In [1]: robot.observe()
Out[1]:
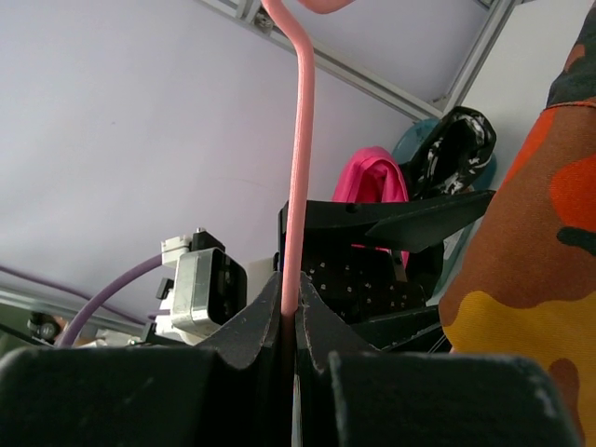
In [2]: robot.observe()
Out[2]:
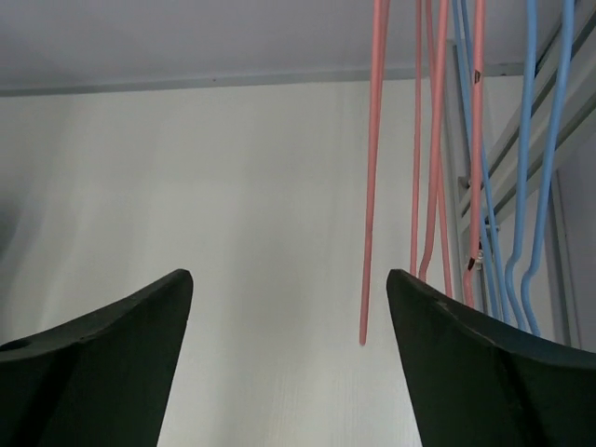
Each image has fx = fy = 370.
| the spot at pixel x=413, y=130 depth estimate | 577 millimeters. |
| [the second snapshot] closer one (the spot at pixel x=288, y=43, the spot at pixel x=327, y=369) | The spot at pixel x=327, y=369. |
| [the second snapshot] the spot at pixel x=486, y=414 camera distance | 74 millimeters. |
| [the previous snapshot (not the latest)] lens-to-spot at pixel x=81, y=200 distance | 762 millimeters. |
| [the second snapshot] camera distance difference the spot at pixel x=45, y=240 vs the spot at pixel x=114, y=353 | 552 millimeters. |
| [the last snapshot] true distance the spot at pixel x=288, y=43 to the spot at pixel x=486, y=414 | 629 millimeters. |
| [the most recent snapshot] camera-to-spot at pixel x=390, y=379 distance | 470 millimeters. |
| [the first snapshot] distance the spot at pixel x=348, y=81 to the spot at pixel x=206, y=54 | 290 millimeters. |
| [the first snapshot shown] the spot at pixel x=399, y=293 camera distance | 237 millimeters. |
